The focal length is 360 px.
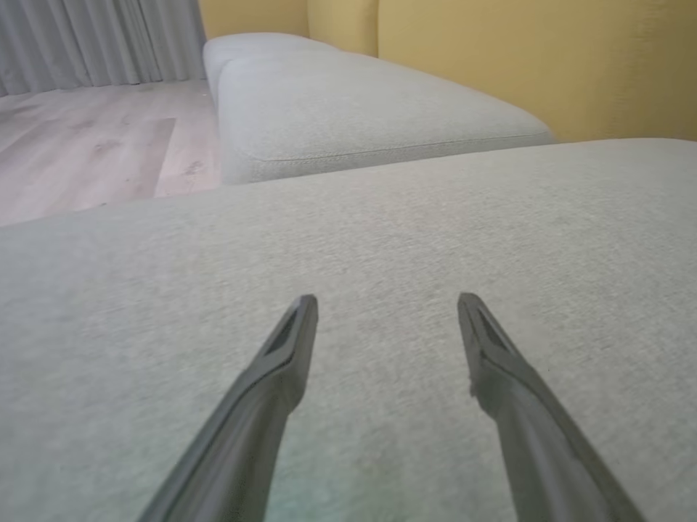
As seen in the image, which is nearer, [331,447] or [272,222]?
[331,447]

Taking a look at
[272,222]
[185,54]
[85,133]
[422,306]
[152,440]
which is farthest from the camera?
[185,54]

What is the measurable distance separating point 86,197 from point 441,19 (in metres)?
1.206

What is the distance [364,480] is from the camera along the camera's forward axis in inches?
4.04

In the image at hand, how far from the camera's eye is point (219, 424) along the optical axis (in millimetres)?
67

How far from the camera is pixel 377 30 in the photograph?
1.402m

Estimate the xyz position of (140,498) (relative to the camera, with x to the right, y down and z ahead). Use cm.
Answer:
(-6.0, 6.9, 10.4)

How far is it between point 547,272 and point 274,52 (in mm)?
1288

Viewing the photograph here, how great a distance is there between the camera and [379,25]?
53.82 inches

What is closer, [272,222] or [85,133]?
[272,222]

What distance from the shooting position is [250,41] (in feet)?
5.437

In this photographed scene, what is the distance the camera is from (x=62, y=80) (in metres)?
2.885

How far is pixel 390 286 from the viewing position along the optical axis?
0.171 meters

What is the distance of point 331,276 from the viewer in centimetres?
18.0

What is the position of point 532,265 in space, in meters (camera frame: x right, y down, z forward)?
(0.097, 0.002, 0.178)

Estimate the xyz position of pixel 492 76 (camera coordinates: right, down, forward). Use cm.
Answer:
(33.2, -42.7, 80.2)

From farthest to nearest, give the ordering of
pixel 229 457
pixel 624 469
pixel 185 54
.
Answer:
pixel 185 54 > pixel 624 469 > pixel 229 457

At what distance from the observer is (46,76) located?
2.842 m

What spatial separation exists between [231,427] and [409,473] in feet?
0.208

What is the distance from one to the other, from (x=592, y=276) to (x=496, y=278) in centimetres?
5.0

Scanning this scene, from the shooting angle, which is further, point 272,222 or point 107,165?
point 107,165

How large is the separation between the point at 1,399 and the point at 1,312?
0.205 feet

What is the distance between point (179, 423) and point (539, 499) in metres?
0.112
